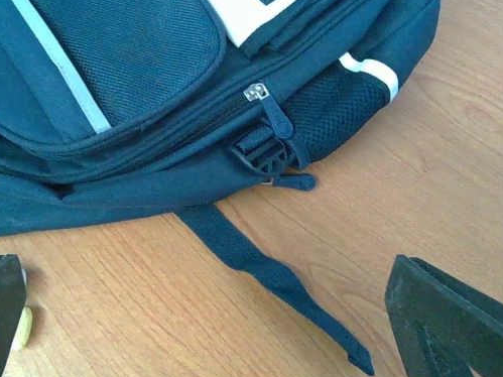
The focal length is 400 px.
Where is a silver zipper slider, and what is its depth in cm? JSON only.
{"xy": [281, 124], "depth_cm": 25.7}
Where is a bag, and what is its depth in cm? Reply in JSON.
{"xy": [100, 59], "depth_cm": 24.5}
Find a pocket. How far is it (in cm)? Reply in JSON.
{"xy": [59, 19], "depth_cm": 25.0}
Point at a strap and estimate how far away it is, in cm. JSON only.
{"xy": [230, 245], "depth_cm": 26.7}
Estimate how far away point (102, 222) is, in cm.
26.5
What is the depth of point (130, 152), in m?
0.245
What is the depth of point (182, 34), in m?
0.255
